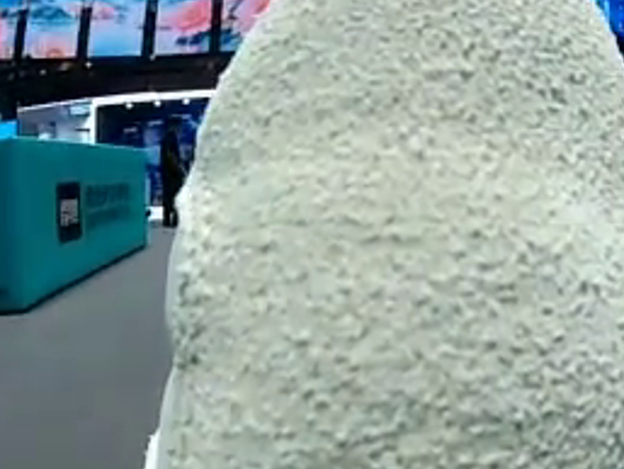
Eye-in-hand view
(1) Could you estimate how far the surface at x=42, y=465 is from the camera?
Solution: The estimated depth of the surface at x=42, y=465 from the camera is 162mm.
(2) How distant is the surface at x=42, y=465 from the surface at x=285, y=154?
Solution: The real-world distance between the surface at x=285, y=154 and the surface at x=42, y=465 is approximately 176mm.
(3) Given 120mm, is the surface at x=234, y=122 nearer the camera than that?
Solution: Yes.
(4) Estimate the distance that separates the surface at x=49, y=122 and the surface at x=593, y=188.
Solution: The Euclidean distance from the surface at x=49, y=122 to the surface at x=593, y=188 measures 6096mm.
